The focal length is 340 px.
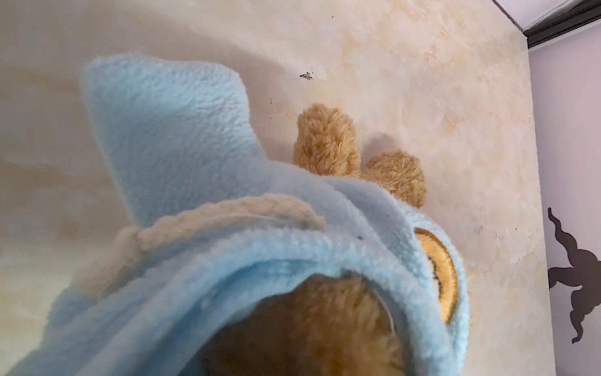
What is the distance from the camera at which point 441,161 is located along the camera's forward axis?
428 mm

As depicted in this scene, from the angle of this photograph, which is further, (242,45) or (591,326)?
(591,326)

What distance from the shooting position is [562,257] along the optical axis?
24.67 inches

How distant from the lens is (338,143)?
0.656 ft

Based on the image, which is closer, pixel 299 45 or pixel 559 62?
pixel 299 45

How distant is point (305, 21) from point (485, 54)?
1.275 ft

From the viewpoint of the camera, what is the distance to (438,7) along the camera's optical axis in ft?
1.549

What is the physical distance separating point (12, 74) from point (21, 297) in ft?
0.363

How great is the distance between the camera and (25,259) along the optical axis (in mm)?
203

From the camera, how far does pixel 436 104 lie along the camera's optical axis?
439mm

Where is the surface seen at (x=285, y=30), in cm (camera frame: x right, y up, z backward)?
(-1.1, 13.4, -31.3)

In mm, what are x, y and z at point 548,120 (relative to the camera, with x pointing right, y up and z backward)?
(551, 140, -672)

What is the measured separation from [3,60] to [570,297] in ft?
2.810

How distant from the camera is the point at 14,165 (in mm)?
205

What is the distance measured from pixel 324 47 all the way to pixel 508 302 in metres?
0.455

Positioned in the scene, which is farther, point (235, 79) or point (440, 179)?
point (440, 179)

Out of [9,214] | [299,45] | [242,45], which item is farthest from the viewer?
[299,45]

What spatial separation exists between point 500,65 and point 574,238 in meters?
0.365

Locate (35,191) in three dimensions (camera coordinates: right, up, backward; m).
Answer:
(-0.140, -0.002, -0.208)

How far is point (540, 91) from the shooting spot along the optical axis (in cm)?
69.2

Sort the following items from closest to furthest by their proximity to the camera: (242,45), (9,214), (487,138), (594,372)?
(9,214) → (242,45) → (487,138) → (594,372)

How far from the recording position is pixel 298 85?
31.4 cm

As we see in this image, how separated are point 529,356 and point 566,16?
2.155 ft
